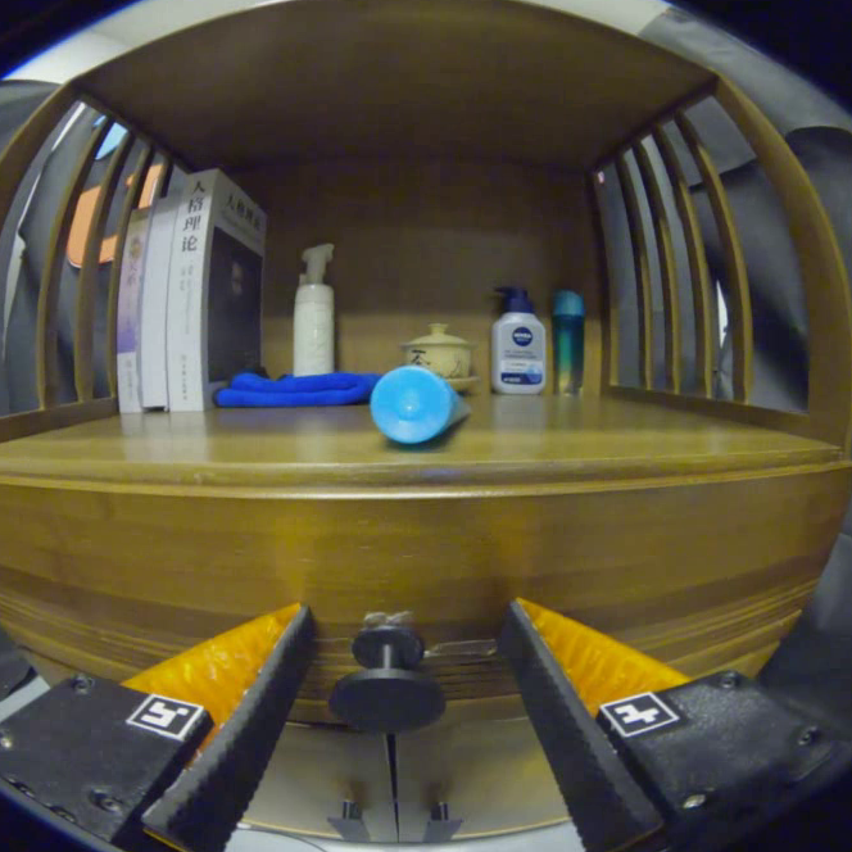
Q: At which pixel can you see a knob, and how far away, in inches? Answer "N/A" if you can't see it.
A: (x=388, y=680), 4 inches
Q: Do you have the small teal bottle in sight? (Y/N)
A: Y
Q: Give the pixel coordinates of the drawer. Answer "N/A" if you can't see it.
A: (x=399, y=558)
